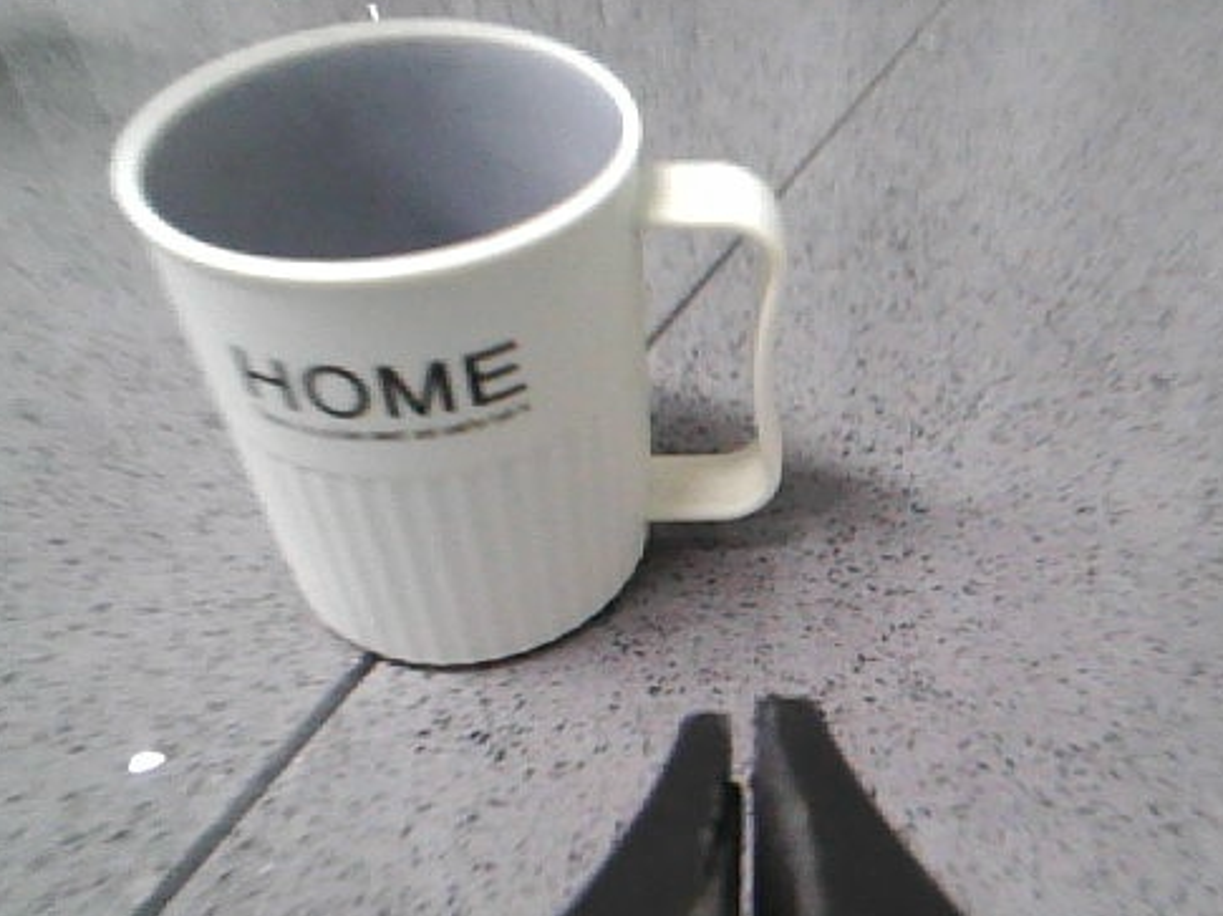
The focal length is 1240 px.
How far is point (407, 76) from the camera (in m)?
0.224
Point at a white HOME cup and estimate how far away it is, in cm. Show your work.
Pixel: (392, 215)
Opposite edges: (363, 23), (623, 581)
Apparent size = sqrt((623 - 363)**2 + (581 - 23)**2) = 616 px
Physical size ~ 11.3 cm
Distance = focal length * physical size / apparent size = 1240 * 11.3 / 616 = 22.7 cm
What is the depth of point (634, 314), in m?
0.209
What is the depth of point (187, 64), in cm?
43.2
